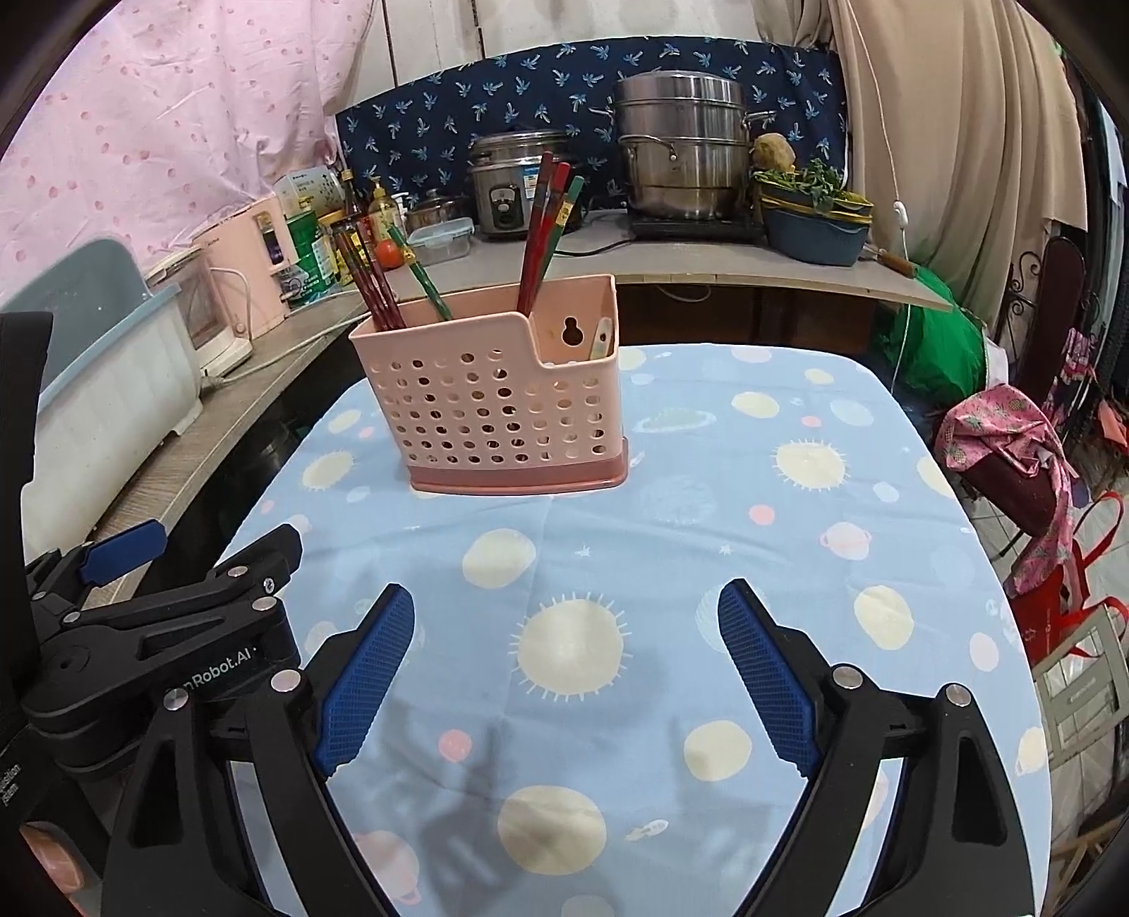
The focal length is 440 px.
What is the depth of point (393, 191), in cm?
105.9
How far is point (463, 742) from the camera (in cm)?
20.1
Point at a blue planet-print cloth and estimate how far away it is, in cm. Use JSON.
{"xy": [566, 750], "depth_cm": 19.4}
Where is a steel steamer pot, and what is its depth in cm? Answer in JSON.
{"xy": [684, 125], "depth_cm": 59.6}
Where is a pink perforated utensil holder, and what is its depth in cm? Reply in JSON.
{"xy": [495, 399], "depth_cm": 28.7}
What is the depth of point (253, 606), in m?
0.09
